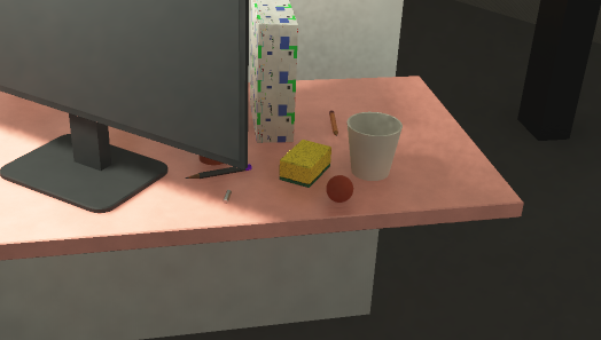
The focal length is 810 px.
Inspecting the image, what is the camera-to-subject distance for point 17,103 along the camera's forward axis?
60.23 inches

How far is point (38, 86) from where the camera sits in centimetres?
128.0

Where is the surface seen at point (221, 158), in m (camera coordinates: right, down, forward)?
(-0.110, -0.016, 1.152)

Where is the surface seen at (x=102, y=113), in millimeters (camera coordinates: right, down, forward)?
(-294, -83, 1234)

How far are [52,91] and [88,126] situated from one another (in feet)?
0.25

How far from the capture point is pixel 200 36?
108.0 centimetres

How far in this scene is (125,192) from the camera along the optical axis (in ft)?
4.10

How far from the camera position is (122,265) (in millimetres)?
2036

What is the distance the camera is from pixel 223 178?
4.338ft

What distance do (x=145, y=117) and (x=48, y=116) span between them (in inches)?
14.73

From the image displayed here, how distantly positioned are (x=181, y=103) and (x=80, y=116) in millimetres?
204

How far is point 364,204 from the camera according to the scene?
1.27 meters

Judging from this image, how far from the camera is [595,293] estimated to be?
240.5 centimetres

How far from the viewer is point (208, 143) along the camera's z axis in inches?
45.38

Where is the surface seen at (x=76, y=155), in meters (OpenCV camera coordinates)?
(-0.356, -0.023, 1.319)
